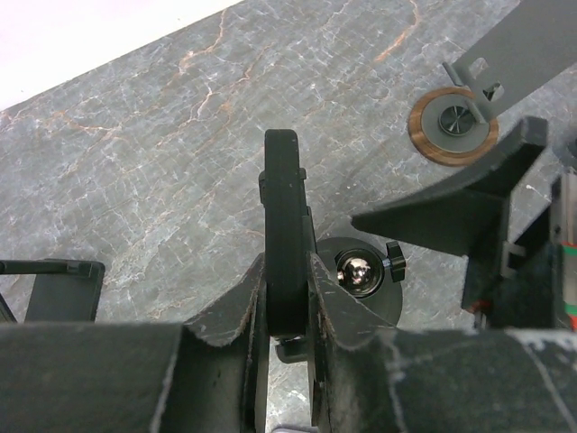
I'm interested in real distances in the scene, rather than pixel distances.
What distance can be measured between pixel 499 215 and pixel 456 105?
0.23 meters

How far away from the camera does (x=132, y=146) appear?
408mm

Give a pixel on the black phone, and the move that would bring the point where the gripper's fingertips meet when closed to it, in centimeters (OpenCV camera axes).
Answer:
(283, 207), offset (-0.2, -2.2, -3.6)

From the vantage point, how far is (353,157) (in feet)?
1.26

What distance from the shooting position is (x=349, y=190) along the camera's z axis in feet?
1.23

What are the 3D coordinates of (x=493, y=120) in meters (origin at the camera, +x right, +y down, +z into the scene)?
(0.213, -0.104, 0.374)

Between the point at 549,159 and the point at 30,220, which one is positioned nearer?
the point at 549,159

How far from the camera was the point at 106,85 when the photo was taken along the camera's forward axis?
435 millimetres

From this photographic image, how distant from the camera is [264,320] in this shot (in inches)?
3.71

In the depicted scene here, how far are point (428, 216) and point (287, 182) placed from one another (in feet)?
0.40

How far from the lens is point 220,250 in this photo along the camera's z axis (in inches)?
14.45

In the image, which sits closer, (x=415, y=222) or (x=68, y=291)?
(x=415, y=222)

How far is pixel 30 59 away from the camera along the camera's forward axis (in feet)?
1.41

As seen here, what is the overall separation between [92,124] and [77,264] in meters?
0.17

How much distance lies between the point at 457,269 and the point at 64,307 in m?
0.40

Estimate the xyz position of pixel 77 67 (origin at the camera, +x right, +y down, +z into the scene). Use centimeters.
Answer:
(-27.6, -19.3, 44.6)

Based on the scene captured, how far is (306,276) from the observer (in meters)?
0.12

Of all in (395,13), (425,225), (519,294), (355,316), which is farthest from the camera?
(395,13)
